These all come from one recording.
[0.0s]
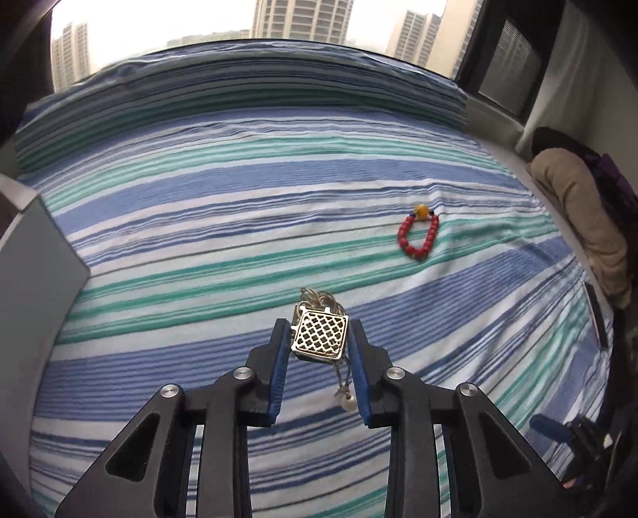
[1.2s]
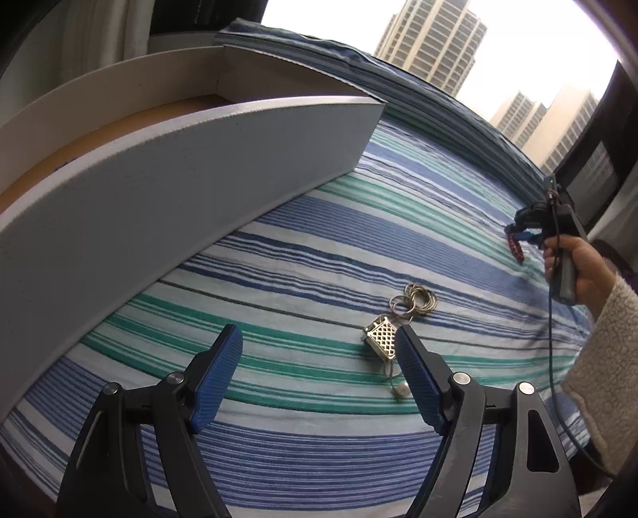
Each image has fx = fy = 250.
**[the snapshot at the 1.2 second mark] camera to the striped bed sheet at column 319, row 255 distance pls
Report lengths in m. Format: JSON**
{"estimate_m": 0.193}

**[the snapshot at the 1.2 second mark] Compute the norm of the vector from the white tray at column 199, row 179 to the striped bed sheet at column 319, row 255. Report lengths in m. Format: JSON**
{"estimate_m": 0.108}

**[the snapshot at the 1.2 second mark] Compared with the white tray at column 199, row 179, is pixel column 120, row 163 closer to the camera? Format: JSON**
{"estimate": true}

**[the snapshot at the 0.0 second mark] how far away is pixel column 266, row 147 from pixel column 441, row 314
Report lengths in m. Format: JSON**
{"estimate_m": 0.287}

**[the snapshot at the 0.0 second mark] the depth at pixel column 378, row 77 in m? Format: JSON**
{"estimate_m": 0.411}

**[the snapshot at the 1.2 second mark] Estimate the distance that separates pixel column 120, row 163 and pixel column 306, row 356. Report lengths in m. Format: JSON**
{"estimate_m": 0.142}

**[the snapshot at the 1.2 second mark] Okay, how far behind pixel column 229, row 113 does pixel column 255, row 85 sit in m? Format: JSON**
{"estimate_m": 0.182}

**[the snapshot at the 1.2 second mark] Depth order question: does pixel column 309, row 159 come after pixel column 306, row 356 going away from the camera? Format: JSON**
{"estimate": true}

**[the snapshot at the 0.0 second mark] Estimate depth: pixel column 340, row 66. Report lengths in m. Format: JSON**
{"estimate_m": 0.378}

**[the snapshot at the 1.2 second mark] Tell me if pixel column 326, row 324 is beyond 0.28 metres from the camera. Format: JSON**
{"estimate": false}

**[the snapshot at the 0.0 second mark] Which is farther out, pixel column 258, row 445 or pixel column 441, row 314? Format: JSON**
{"estimate": "pixel column 441, row 314"}

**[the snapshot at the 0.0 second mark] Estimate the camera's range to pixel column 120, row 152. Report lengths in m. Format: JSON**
{"estimate_m": 0.261}

